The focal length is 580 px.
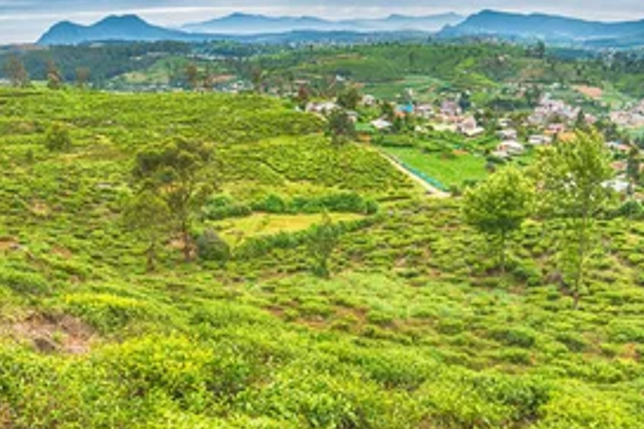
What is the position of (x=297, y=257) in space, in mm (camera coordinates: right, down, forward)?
(-1767, 3265, 41710)

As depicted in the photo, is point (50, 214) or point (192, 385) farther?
point (50, 214)

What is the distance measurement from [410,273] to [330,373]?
1052 inches

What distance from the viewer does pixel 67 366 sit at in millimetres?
8654

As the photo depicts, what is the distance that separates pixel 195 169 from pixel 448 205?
1126 inches

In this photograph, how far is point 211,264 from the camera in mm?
39346

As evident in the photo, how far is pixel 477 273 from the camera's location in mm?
37105

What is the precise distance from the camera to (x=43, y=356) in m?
9.22

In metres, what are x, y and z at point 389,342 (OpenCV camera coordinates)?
(2.47, 4.73, 20.62)

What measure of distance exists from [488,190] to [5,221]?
34040 millimetres

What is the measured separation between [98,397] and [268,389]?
2561 mm

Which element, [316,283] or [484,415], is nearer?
[484,415]

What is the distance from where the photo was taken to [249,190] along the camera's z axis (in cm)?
6148

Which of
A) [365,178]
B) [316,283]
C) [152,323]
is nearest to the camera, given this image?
[152,323]

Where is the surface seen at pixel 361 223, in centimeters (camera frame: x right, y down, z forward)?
(351, 107, 5136)

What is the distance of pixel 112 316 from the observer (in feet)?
47.8

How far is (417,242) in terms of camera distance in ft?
146

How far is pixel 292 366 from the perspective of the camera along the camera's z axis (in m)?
11.2

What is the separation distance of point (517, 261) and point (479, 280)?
3337 millimetres

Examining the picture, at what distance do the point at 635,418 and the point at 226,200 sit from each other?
48.0m

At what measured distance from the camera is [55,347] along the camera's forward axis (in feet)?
37.4

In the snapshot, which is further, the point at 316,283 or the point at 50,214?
the point at 50,214

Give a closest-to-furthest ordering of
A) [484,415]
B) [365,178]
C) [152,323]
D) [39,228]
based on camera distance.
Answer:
1. [484,415]
2. [152,323]
3. [39,228]
4. [365,178]
